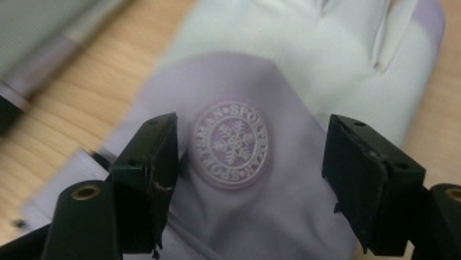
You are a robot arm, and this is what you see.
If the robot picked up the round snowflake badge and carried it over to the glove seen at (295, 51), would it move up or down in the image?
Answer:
Up.
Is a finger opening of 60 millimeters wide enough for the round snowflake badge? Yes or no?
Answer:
Yes.
